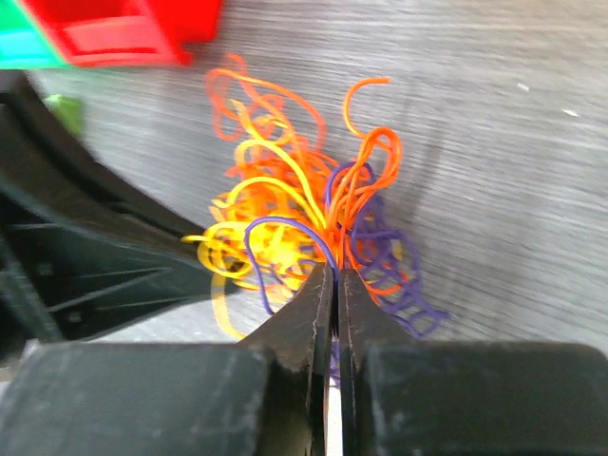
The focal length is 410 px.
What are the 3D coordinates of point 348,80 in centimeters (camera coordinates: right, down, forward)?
(2.3, -7.6, 21.1)

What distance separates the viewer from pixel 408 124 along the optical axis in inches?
7.50

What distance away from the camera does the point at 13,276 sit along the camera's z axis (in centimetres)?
15.4

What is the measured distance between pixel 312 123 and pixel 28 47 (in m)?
0.249

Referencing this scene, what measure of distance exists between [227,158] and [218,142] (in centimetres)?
1.3

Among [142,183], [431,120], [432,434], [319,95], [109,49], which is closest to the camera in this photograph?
[432,434]

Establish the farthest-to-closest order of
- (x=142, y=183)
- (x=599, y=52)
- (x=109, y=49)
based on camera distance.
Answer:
(x=142, y=183)
(x=109, y=49)
(x=599, y=52)

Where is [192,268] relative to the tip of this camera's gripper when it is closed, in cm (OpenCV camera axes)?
(-6.1, 0.1, 3.9)

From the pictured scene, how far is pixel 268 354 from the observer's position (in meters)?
0.039

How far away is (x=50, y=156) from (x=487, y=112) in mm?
172

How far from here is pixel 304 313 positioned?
9.8 centimetres

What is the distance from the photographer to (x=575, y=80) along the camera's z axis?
5.96 inches

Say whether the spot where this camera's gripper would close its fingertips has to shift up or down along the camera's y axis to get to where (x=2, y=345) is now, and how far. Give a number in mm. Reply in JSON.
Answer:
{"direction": "down", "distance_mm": 27}

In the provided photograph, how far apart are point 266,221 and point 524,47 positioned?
13.0cm

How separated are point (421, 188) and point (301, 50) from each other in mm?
107

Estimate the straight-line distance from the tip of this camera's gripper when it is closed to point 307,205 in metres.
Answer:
0.035

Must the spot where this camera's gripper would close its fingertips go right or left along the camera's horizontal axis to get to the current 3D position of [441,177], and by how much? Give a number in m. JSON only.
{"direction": "right", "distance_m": 0.050}

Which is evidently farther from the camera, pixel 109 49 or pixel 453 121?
pixel 109 49

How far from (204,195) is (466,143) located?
0.162 meters

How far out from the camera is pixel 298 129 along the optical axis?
8.92 inches

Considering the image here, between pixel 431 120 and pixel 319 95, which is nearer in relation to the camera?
pixel 431 120

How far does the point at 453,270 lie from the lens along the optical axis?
175 mm

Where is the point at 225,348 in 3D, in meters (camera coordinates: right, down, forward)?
(-0.007, 0.010, 0.035)

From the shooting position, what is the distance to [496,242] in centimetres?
16.5

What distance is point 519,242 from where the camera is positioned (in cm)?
16.0

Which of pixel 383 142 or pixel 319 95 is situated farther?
pixel 319 95

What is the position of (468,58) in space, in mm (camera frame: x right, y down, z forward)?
(73, -75, 176)
